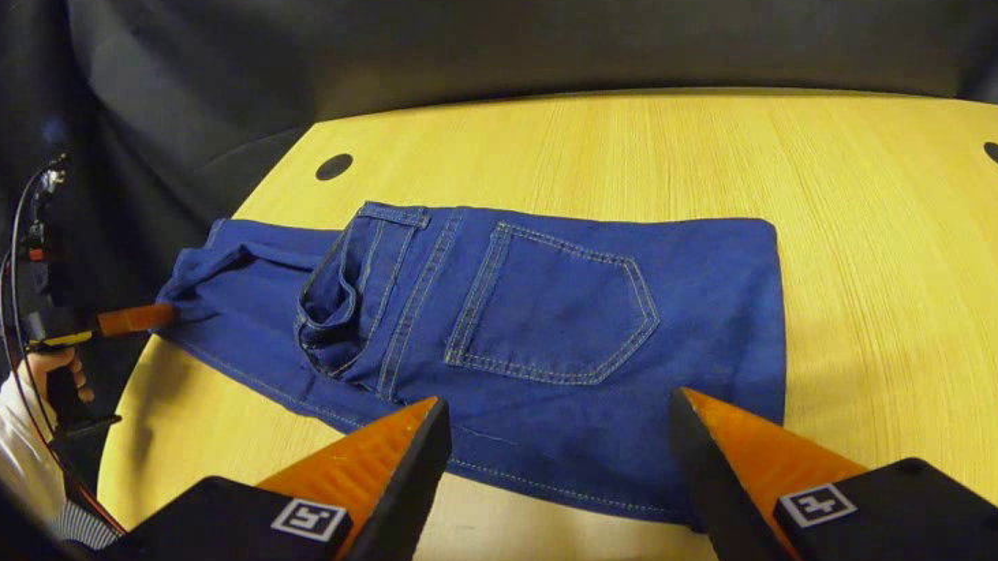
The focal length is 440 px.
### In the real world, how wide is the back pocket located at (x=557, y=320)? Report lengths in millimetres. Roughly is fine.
123

